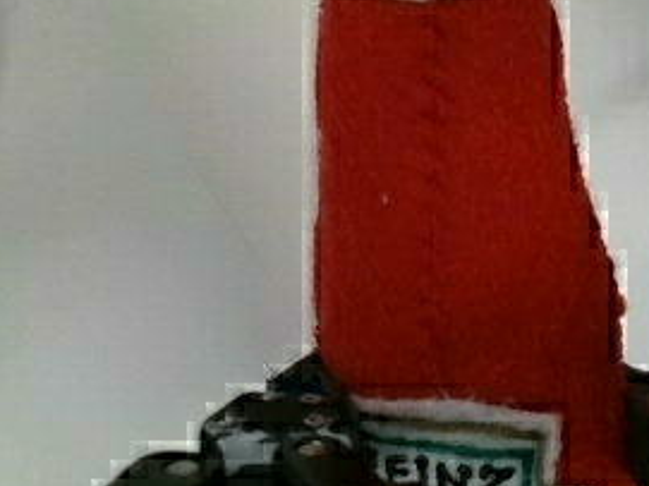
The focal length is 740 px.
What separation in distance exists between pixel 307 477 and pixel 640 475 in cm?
7.9

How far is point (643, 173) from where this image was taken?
30.6 cm

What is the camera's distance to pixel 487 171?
0.153 metres

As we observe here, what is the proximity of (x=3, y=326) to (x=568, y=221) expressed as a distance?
23.8cm

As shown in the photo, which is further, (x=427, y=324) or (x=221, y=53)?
(x=221, y=53)

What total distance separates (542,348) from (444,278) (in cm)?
2.4

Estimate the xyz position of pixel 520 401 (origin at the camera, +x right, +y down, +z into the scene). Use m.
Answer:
(0.039, 0.032, 0.149)

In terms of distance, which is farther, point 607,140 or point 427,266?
point 607,140

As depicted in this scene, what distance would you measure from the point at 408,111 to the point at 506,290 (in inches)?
1.66

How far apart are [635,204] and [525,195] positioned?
174 mm

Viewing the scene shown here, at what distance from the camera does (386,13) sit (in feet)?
0.507

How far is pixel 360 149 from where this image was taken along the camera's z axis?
0.154 m

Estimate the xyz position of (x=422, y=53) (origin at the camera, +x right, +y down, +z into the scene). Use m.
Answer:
(0.021, -0.039, 0.154)

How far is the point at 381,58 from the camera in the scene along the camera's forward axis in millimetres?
154

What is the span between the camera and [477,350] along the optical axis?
15.0 centimetres

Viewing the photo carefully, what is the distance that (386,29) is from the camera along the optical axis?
15.4 centimetres

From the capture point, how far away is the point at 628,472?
14.7 centimetres

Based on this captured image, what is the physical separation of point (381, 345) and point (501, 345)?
0.079 ft

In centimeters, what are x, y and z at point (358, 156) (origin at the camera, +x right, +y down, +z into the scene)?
(0.7, -1.8, 15.4)

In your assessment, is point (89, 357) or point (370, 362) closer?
point (370, 362)

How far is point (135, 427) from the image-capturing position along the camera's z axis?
0.973 ft
